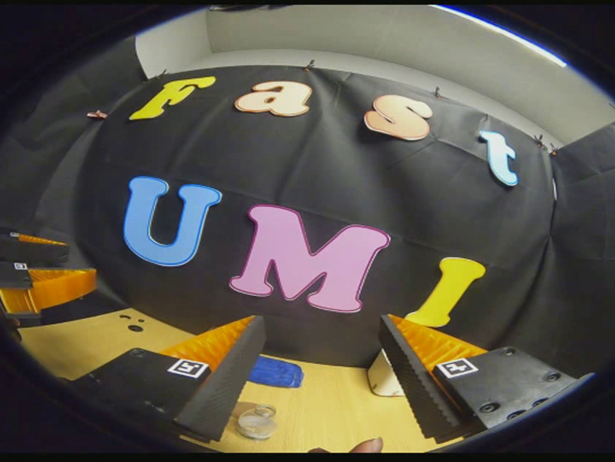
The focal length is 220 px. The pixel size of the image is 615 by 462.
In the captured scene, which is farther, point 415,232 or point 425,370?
point 415,232

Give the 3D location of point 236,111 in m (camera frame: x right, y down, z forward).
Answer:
(-0.225, -0.423, 0.554)

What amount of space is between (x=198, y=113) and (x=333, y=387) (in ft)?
3.751

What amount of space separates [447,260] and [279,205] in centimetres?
51.0

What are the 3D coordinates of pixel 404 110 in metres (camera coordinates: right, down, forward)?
(0.284, -0.432, 0.526)

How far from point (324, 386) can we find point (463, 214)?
769mm

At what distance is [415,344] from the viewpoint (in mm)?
90

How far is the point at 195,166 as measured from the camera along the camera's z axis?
0.563 m

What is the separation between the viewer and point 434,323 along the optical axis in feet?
1.889

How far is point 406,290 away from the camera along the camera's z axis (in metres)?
0.573

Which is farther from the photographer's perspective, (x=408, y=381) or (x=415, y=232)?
(x=415, y=232)

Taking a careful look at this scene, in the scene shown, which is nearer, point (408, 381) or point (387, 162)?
point (408, 381)

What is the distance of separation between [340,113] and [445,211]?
0.441m

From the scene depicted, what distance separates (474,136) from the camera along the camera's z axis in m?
0.503

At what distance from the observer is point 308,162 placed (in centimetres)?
55.0

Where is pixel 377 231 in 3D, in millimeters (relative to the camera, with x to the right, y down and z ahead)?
(180, -2, 555)

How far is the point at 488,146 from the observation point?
496 mm

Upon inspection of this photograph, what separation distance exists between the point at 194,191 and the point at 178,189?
0.241 feet

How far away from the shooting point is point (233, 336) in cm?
10.8

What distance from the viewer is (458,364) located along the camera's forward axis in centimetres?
5.6

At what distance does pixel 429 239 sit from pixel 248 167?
0.543 meters
